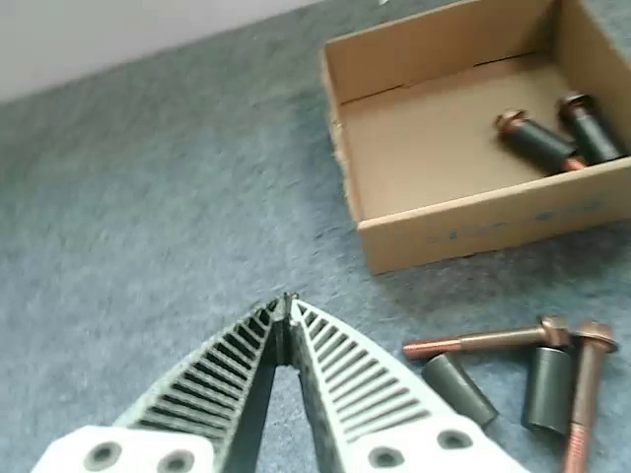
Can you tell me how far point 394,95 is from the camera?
0.325 m

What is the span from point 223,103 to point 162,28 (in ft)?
0.404

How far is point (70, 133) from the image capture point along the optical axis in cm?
41.5

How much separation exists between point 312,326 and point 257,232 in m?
0.186

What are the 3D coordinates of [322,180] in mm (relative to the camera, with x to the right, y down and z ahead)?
(6, -38, 304)

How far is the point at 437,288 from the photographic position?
0.795ft

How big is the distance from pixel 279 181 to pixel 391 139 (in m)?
0.083

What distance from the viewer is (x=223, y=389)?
0.306 ft

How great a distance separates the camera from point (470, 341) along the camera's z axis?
0.701ft

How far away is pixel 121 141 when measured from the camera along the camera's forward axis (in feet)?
1.275

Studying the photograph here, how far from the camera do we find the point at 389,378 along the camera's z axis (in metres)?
0.095

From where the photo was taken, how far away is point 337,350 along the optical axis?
0.344ft

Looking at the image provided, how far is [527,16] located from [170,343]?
306mm

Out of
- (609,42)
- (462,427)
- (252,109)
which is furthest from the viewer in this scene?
(252,109)

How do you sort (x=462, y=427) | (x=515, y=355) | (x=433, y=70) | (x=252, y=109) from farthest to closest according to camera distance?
(x=252, y=109) → (x=433, y=70) → (x=515, y=355) → (x=462, y=427)

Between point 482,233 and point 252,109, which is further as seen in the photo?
point 252,109

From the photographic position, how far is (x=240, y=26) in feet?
1.422

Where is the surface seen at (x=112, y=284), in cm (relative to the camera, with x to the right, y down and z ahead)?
(-13.8, 3.3, 30.6)

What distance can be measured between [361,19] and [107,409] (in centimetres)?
35.5

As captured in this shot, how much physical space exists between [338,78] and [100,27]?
0.261 metres

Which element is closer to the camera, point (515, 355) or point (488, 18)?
point (515, 355)

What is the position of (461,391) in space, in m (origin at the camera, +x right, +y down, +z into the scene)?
(0.065, 0.069, 0.198)

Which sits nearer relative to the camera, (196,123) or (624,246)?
(624,246)
